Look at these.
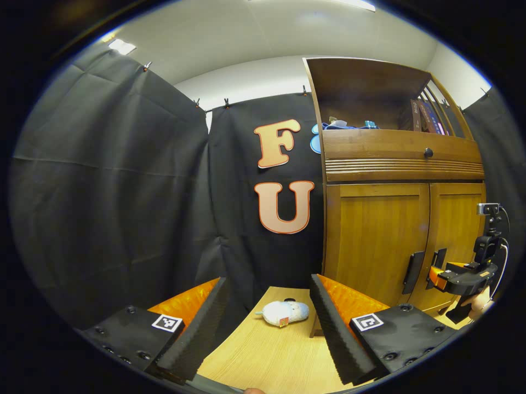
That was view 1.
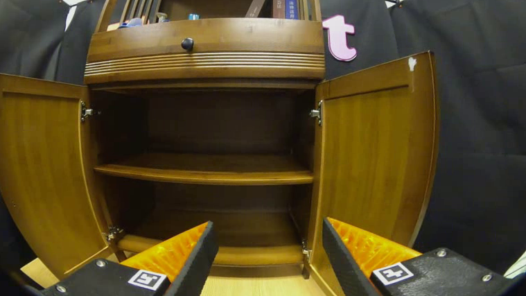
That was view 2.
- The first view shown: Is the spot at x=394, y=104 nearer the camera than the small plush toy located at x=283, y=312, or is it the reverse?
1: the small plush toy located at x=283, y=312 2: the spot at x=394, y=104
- 1
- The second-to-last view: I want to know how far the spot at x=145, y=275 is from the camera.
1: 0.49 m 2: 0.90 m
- 1
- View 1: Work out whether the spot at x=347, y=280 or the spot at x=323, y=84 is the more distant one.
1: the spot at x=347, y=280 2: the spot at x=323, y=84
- 2
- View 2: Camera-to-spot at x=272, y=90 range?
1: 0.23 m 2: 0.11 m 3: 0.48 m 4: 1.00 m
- 3
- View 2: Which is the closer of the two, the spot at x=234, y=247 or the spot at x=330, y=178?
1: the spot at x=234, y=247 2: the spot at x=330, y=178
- 2
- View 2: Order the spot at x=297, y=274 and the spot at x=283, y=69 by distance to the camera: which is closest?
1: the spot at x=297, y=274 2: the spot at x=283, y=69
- 2
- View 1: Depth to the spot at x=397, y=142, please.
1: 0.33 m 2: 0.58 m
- 1
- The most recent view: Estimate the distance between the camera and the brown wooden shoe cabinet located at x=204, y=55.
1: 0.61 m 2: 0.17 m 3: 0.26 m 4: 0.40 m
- 4
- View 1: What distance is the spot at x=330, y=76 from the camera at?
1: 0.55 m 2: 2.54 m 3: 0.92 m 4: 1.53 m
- 1
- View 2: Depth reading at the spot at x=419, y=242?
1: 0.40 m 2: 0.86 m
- 2
